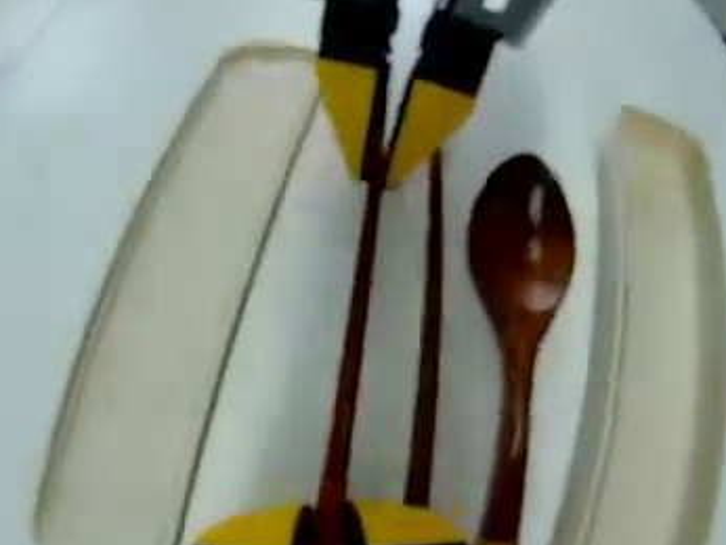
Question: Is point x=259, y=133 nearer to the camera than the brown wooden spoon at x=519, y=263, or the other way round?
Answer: the brown wooden spoon at x=519, y=263

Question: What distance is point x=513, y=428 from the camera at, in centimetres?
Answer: 12.0 cm

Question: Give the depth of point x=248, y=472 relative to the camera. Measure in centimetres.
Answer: 11.9 cm

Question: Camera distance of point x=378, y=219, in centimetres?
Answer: 15.6 cm

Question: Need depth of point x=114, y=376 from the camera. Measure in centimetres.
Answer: 13.1 cm

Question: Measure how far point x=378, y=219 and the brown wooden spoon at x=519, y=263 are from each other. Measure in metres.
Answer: 0.052 m

